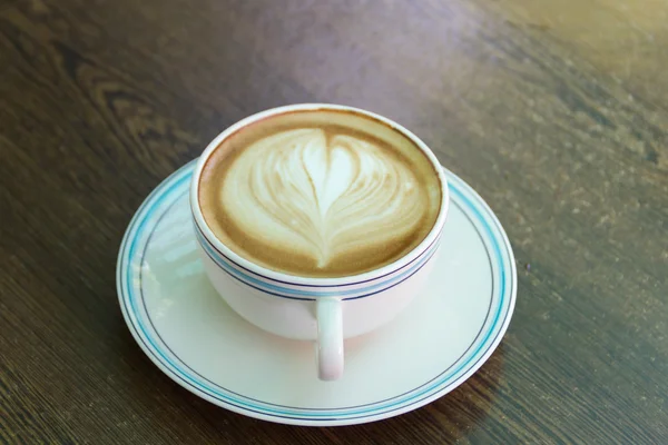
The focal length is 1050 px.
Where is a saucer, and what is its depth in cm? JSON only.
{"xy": [291, 365], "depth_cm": 40.5}
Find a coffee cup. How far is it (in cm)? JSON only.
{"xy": [317, 221], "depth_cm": 40.1}
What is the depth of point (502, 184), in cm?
48.8
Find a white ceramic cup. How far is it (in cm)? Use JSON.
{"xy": [315, 295], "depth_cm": 37.3}
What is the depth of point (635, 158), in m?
0.504
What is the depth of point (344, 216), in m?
0.404
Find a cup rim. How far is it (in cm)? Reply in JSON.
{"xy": [316, 279], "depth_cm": 37.1}
